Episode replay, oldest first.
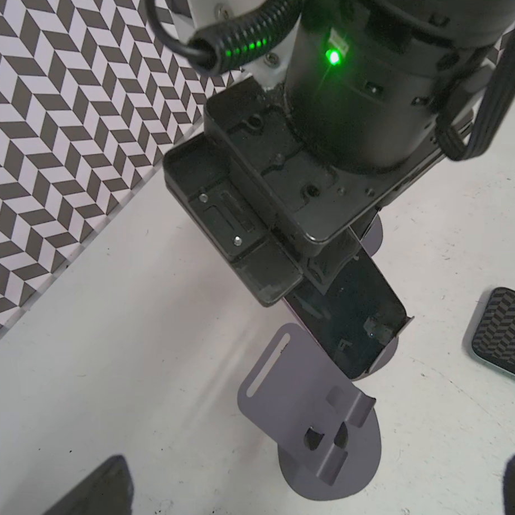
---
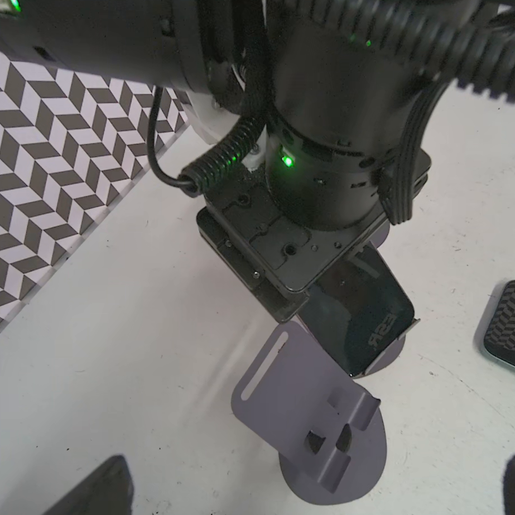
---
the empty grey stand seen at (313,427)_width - 6.2cm
